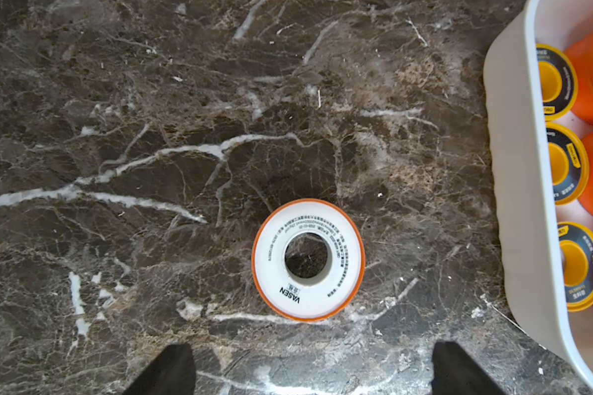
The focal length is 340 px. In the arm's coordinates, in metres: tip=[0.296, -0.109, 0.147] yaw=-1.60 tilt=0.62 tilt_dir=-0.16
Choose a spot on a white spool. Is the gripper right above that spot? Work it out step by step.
White spool: pixel (302, 299)
Spot straight below the gripper: (292, 283)
Error right in the picture ≈ 0.006 m
Error up in the picture ≈ -0.009 m
Picture right, in the arm's axes = (cos(yaw), sin(yaw)) = (cos(-1.60), sin(-1.60)) = (-0.029, -1.000)
Picture up, in the arm's axes = (-sin(yaw), cos(yaw)) = (1.000, -0.029)
Move = error right × picture right + error up × picture up = 0.006 × (-0.029, -1.000) + (-0.009) × (1.000, -0.029) = (-0.009, -0.006) m
Target = tip + move = (0.296, -0.109) + (-0.009, -0.006) = (0.287, -0.115) m
Length of the move = √((-0.009)² + (-0.006)²) = 0.011 m
Lined up (within 0.02 m)? 0.011 < 0.02, so yes
